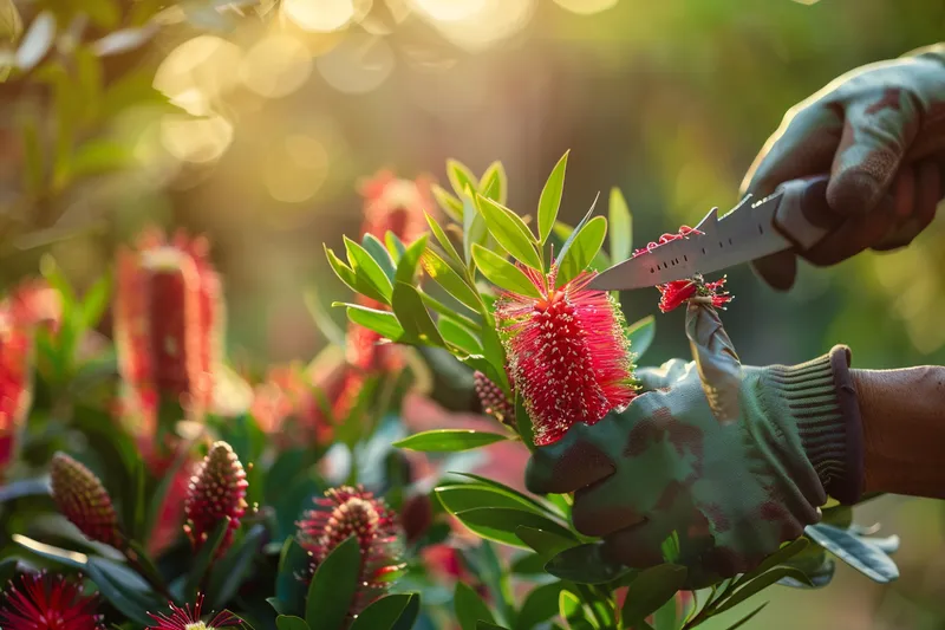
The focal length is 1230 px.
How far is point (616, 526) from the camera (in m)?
0.653
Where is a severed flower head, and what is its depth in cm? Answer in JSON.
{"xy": [565, 354], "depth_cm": 65.1}
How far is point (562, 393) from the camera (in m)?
0.654
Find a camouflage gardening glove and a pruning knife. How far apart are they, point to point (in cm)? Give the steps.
Camouflage gardening glove: at (710, 459), depth ≈ 65.1 cm
Pruning knife: at (724, 240), depth ≈ 65.5 cm
Gap in the image plane ≈ 11.6 cm
Depth gap = 65.5 - 65.1 = 0.4 cm
Distance = √(gap in the image plane² + depth gap²) = √(11.6² + 0.4²) = 11.6 cm
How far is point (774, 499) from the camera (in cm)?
64.7
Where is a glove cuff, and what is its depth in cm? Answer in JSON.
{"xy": [826, 420], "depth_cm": 67.1}
